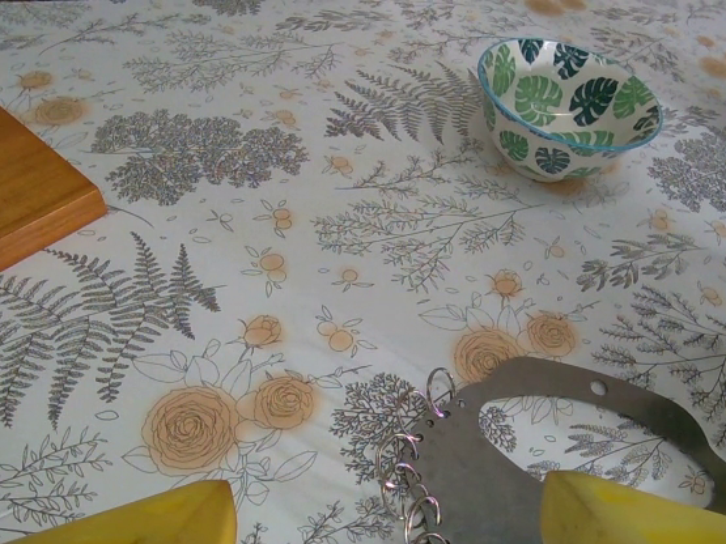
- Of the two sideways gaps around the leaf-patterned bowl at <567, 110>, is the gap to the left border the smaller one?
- No
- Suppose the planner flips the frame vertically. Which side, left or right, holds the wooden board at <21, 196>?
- Left
